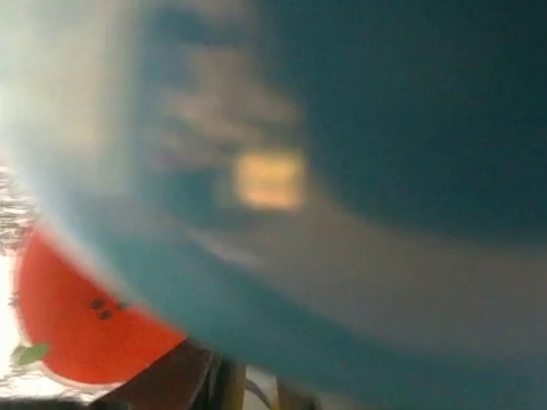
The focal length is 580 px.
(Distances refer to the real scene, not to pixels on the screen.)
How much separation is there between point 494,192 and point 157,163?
0.072 meters

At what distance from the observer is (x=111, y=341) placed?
170 millimetres

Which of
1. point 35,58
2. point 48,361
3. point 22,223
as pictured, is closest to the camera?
point 35,58

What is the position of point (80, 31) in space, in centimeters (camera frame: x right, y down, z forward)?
(-3.6, -3.3, 10.9)

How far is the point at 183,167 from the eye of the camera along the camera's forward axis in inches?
4.84

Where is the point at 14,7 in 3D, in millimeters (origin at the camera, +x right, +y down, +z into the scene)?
(-47, -36, 104)

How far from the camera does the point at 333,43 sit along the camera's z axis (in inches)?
4.44

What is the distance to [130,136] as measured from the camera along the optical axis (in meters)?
0.121

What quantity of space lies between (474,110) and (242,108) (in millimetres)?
47

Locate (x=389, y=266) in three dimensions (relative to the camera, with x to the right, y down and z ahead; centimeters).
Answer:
(2.5, 1.3, 12.5)

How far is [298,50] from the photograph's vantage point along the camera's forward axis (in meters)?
0.113

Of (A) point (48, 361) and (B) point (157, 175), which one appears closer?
(B) point (157, 175)

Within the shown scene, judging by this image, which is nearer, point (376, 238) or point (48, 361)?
point (376, 238)

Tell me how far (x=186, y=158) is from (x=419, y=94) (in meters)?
0.049

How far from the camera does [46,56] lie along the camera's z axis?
0.111 m

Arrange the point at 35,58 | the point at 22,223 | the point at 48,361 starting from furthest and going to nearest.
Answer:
the point at 48,361
the point at 22,223
the point at 35,58

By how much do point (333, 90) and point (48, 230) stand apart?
2.94 inches

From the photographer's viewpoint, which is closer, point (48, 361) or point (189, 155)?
point (189, 155)

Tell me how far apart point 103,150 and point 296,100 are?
42mm

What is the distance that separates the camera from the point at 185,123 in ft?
0.391

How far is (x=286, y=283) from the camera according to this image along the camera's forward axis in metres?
0.126

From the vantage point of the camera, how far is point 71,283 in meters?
0.150

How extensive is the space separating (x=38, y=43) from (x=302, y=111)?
0.052 metres
